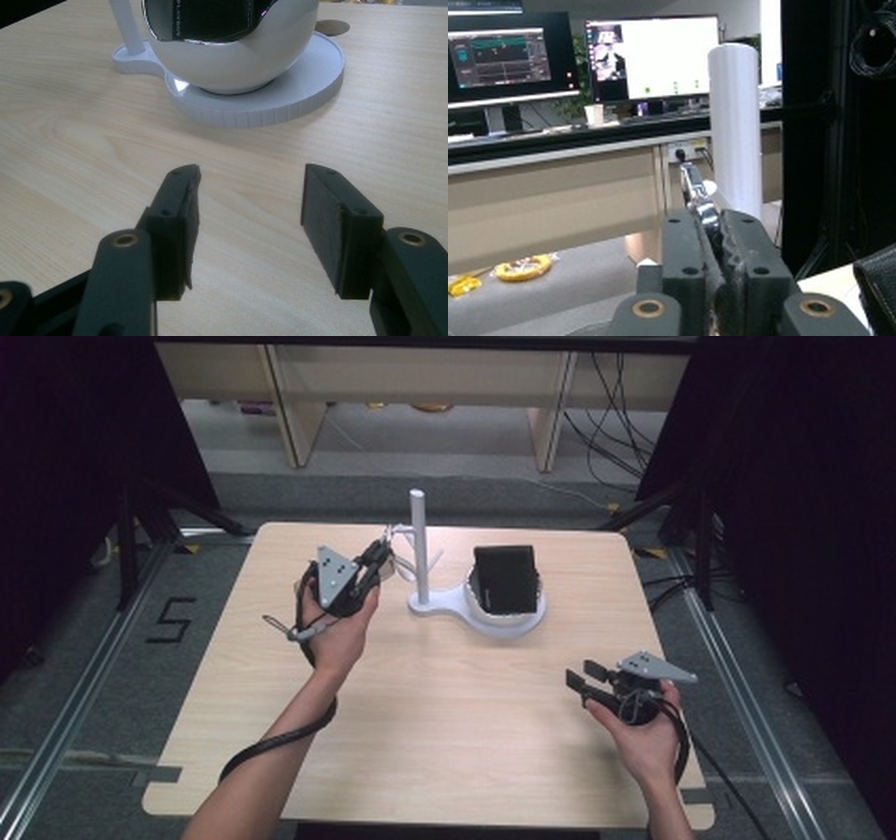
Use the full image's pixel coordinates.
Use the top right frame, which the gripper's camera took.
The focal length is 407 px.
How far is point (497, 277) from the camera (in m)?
2.12
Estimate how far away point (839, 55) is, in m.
1.52
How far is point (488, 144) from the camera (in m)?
1.29
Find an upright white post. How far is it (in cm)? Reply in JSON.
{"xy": [736, 122], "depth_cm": 17.3}
